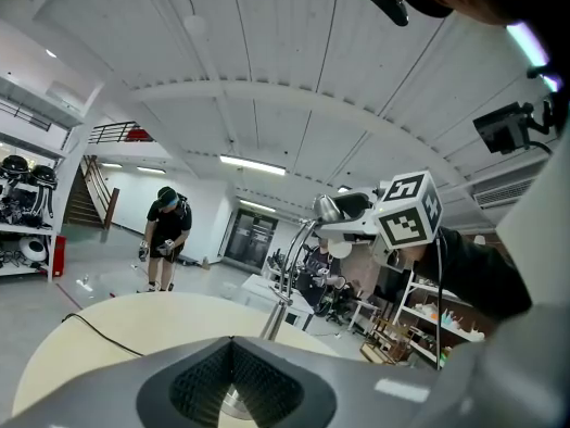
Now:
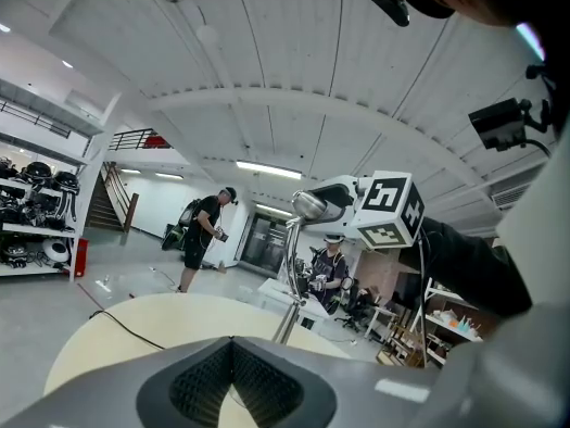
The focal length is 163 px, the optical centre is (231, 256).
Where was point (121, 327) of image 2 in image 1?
[93, 331]
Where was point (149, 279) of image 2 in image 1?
[130, 277]
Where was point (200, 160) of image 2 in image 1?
[183, 154]
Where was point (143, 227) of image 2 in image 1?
[124, 223]
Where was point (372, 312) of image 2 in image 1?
[355, 306]
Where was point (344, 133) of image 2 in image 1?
[329, 130]
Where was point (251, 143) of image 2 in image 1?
[235, 138]
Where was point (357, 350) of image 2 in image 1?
[341, 343]
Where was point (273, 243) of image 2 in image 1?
[256, 239]
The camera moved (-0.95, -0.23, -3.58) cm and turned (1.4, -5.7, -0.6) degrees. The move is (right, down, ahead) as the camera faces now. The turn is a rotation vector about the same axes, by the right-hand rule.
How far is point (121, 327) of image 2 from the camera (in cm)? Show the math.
In image 1: (93, 331)
Lens distortion: too large to triangulate
Depth by eye ~ 38.9 cm
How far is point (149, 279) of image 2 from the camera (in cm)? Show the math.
In image 1: (130, 277)
Lens distortion: too large to triangulate
Depth by eye ~ 270.0 cm
